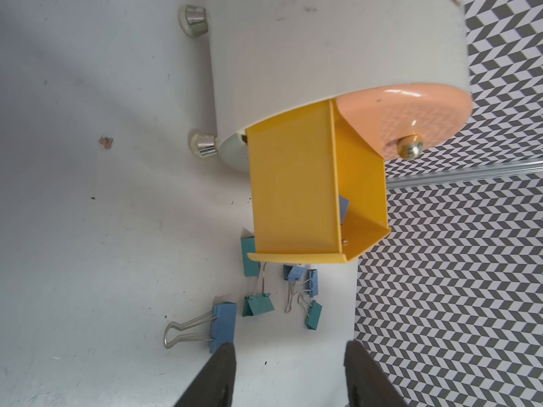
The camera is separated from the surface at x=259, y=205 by 18.7 centimeters.
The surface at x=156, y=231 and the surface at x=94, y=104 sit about 11.2 centimeters from each other.
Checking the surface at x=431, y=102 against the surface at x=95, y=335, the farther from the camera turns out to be the surface at x=95, y=335.
